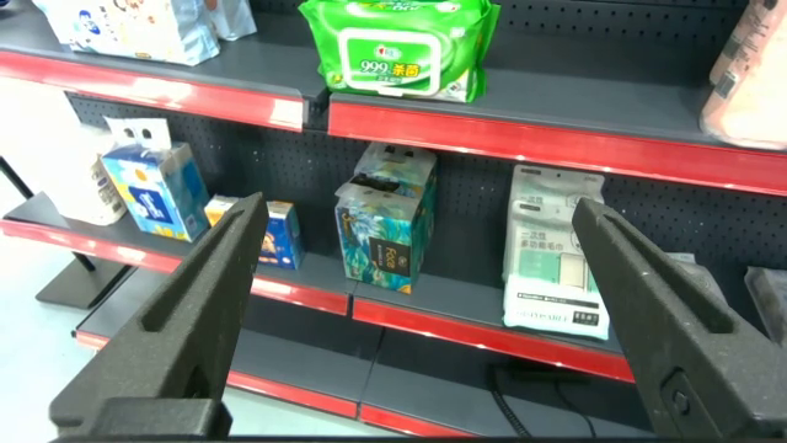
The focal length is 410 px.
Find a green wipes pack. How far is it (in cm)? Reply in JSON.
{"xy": [396, 49], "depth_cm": 43.5}
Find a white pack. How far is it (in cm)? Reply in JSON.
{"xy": [556, 266], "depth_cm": 69.8}
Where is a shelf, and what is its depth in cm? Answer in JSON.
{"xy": [555, 129], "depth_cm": 43.4}
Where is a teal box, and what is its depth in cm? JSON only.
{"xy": [387, 234], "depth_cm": 65.4}
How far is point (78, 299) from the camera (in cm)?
129.7
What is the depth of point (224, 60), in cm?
55.0
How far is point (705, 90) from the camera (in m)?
0.497
